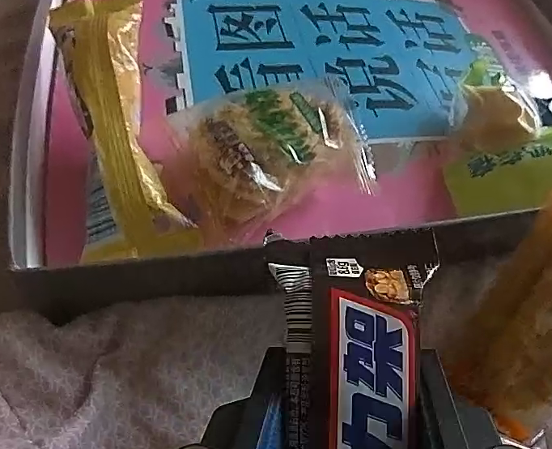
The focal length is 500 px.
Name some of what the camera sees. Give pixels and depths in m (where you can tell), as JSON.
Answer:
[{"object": "grey tray", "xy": [141, 284], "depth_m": 0.137}, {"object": "orange snack bag", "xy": [545, 313], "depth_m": 0.139}, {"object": "dark chocolate bar", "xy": [363, 394], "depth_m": 0.095}, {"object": "yellow bar", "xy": [112, 133], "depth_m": 0.147}, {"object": "clear cracker pack", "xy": [258, 149]}, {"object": "green packet", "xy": [509, 169], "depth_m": 0.173}]

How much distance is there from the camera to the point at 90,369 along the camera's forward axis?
0.135 metres

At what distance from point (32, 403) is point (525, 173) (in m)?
0.183

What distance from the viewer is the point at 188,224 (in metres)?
0.149

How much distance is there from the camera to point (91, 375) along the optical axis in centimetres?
13.4

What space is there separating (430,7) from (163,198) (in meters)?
0.213

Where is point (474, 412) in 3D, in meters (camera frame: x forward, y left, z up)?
(0.089, -0.039, -0.038)

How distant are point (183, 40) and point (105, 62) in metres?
0.073

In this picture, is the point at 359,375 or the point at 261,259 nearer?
the point at 359,375

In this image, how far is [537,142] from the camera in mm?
183

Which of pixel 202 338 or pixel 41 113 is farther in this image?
pixel 41 113

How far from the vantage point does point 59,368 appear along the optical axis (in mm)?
130

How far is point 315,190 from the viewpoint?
0.184m

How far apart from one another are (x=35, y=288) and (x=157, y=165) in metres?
0.069

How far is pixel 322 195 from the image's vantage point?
7.26 inches

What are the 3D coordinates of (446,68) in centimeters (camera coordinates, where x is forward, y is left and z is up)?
(24.1, -8.7, 8.2)

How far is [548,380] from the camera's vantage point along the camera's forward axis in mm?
142
